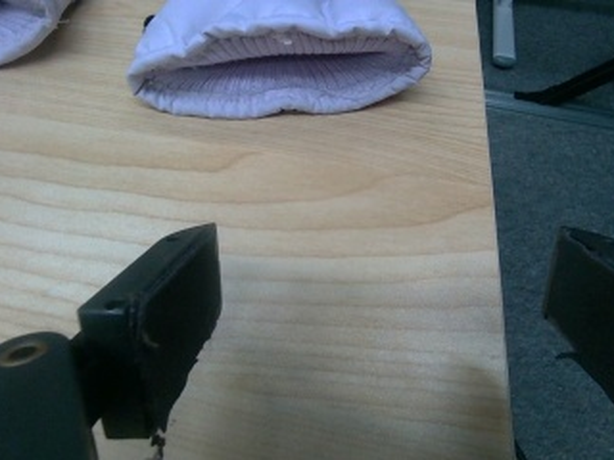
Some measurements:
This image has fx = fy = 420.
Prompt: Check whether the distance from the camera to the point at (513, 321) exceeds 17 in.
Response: Yes.

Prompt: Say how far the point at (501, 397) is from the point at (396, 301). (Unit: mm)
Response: 38 mm.

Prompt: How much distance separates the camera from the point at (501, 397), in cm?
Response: 10.6 cm.

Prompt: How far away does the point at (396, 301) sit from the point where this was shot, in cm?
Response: 12.2 cm.

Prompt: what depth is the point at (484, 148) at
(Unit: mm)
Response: 164 mm.

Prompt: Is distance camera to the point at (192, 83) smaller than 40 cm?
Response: Yes.

